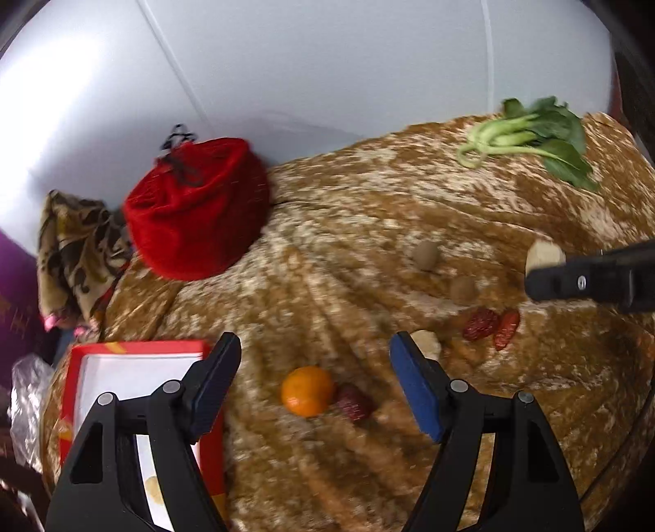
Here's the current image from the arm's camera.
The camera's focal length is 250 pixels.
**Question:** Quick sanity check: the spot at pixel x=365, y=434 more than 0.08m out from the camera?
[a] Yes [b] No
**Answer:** [a] Yes

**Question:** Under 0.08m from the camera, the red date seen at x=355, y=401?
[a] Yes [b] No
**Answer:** [b] No

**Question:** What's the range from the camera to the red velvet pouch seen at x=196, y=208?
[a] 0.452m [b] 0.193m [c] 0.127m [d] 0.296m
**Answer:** [b] 0.193m

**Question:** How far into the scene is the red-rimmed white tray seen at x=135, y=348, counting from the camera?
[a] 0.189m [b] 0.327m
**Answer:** [a] 0.189m

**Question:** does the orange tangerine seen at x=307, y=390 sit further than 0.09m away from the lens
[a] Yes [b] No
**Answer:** [a] Yes

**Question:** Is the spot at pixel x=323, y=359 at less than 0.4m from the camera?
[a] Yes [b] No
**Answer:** [a] Yes

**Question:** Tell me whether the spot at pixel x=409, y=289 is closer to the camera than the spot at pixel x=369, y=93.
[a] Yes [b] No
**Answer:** [a] Yes

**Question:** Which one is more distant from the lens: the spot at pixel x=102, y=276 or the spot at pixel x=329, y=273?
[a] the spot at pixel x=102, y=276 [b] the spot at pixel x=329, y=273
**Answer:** [a] the spot at pixel x=102, y=276

